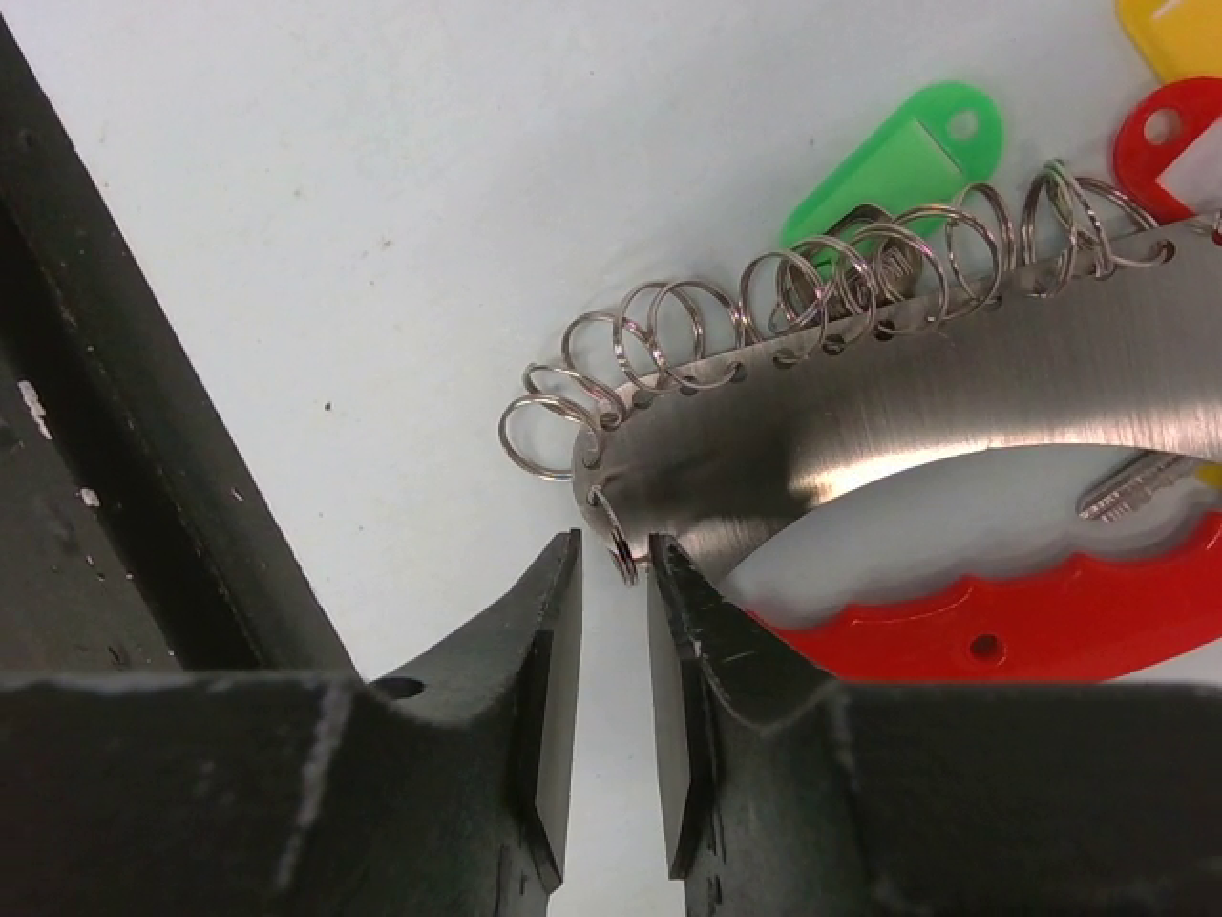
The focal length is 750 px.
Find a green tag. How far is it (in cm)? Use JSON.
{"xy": [940, 144], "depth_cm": 14.6}
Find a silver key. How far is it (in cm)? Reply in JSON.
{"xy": [1138, 478], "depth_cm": 15.4}
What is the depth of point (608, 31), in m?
0.15
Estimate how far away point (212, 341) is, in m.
0.18
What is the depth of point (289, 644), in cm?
19.7
